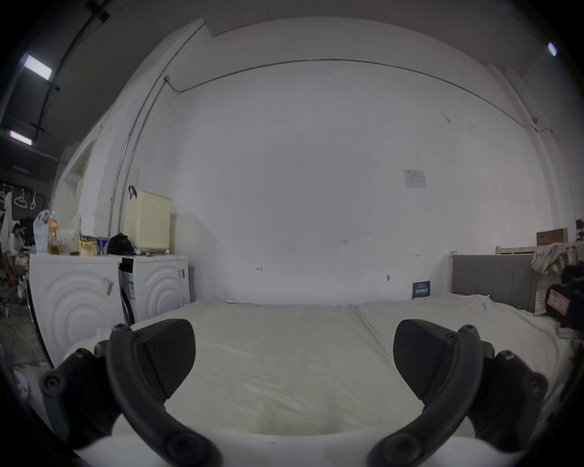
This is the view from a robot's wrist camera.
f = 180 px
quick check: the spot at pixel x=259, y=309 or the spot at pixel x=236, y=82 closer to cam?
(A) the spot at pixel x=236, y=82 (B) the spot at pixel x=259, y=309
B
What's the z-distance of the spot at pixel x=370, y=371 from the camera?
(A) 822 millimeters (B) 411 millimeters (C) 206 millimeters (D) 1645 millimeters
B
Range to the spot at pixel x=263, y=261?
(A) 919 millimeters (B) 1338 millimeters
B
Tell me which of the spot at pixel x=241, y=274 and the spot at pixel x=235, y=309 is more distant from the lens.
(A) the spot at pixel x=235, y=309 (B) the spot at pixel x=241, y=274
B
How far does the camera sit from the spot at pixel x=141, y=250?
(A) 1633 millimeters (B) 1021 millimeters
B
